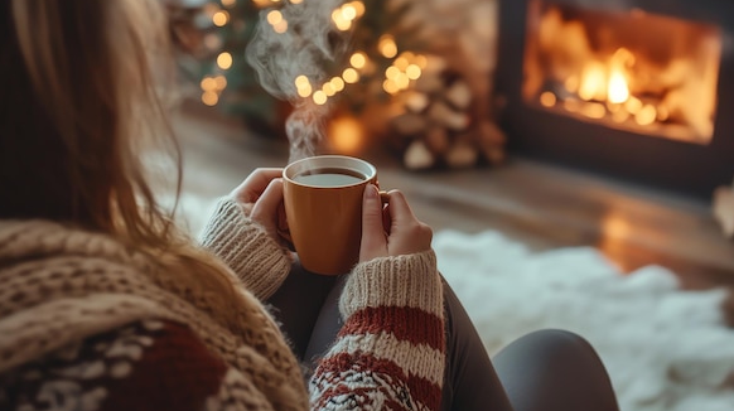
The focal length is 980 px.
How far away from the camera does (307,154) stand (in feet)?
4.98

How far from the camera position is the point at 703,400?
1.79 meters

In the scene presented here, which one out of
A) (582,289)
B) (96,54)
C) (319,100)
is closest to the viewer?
(96,54)

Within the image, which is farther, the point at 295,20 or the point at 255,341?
the point at 295,20

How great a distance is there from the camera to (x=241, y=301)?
2.63ft

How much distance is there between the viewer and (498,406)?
1.05 meters

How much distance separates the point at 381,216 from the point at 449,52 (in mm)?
1915

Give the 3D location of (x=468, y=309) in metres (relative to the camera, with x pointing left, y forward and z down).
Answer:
(-0.21, 2.07, 0.22)

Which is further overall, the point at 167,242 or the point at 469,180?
the point at 469,180

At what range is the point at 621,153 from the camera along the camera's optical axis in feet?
8.75

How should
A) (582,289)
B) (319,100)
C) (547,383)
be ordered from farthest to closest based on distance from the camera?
(319,100), (582,289), (547,383)

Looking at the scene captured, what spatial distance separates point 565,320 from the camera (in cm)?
205

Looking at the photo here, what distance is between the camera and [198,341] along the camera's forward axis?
2.33 feet

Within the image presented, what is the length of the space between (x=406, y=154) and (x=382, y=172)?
3.7 inches

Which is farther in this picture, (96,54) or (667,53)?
(667,53)

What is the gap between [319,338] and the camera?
1.09 meters

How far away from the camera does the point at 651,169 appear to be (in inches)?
103

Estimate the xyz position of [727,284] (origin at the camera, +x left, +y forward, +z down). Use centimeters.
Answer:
(-80, 220, 18)

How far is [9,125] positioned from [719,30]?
210cm

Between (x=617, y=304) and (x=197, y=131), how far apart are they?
5.06 ft

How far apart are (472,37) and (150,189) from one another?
7.25ft

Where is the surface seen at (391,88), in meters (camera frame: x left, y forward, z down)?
(-0.07, 2.74, -0.33)

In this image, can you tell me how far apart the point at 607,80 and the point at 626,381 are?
111cm
